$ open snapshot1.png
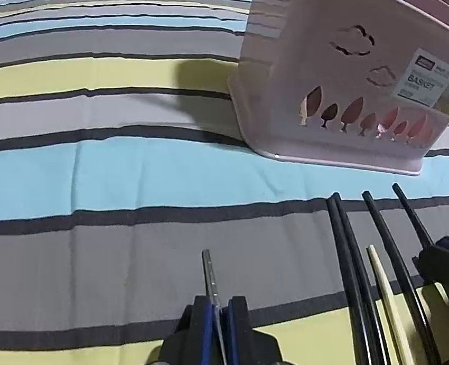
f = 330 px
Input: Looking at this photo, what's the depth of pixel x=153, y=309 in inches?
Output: 4.4
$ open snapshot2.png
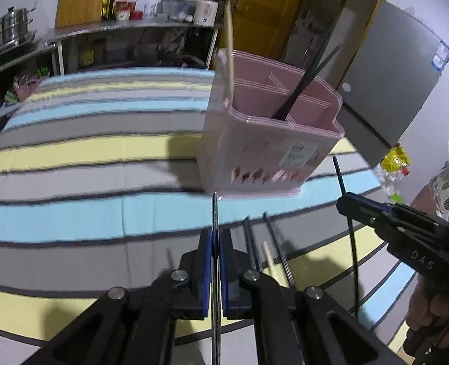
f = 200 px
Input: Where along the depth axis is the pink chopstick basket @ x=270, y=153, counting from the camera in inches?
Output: 7.9
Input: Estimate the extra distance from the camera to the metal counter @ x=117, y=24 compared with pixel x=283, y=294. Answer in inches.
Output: 27.6
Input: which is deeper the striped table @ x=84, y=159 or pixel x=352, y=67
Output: pixel x=352, y=67
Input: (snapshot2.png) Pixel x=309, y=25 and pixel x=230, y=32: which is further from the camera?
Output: pixel x=309, y=25
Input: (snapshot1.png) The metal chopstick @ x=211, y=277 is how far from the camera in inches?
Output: 5.0
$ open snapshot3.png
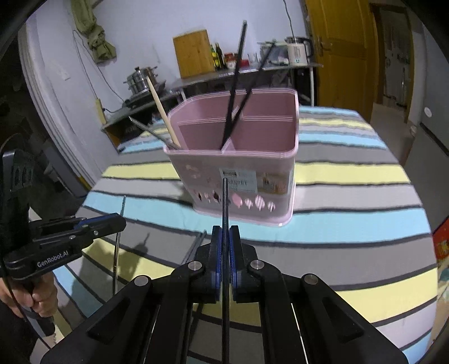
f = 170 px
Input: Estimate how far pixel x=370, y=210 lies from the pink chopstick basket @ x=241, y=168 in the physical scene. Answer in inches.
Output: 7.7
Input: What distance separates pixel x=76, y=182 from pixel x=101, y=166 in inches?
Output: 21.2
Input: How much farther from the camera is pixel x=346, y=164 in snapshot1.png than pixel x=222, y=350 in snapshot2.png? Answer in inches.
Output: 2.3
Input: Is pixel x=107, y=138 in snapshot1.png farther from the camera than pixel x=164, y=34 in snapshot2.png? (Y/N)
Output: N
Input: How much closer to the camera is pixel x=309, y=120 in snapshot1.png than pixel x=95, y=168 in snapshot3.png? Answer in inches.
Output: 35.5
